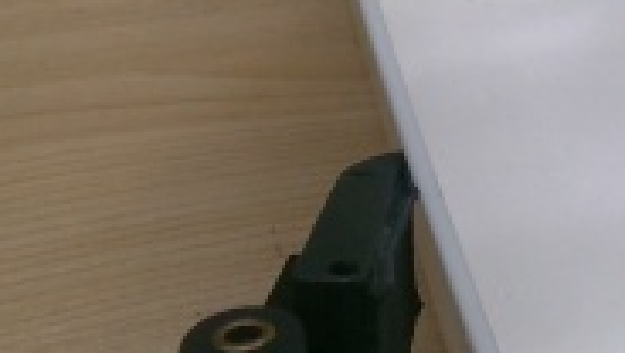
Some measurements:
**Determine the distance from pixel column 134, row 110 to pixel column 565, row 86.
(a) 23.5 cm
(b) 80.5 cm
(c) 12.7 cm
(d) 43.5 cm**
(c)

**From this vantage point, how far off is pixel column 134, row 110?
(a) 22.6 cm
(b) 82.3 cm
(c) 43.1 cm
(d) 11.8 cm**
(a)

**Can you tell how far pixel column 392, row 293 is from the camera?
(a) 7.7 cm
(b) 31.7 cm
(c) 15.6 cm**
(a)

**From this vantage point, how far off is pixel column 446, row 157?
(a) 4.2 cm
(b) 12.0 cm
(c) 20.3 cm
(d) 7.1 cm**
(c)

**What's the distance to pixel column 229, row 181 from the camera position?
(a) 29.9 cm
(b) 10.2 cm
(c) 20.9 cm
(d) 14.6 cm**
(c)

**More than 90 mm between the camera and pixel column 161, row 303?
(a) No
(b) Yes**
(b)

